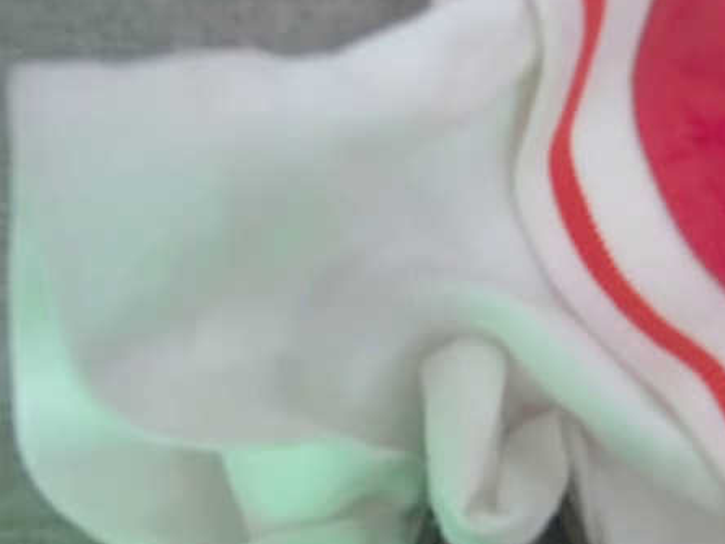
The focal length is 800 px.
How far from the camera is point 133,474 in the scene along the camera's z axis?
90 millimetres

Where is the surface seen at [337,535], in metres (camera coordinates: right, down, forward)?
(-0.003, 0.029, 0.087)

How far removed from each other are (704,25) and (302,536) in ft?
0.248

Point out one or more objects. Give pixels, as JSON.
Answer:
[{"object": "white sleeve", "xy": [249, 273]}]

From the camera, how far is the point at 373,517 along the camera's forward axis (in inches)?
3.44

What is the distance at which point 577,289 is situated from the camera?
8.7 centimetres

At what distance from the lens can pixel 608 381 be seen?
8.4 centimetres

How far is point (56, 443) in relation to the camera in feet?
0.300

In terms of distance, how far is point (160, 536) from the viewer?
9.0 cm

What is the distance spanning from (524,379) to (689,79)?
0.042 m

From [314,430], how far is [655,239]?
1.72 inches

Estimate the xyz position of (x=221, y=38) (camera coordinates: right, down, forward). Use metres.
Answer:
(-0.016, -0.027, 0.100)

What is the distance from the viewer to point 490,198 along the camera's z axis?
9.0 cm

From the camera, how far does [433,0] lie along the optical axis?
0.096m
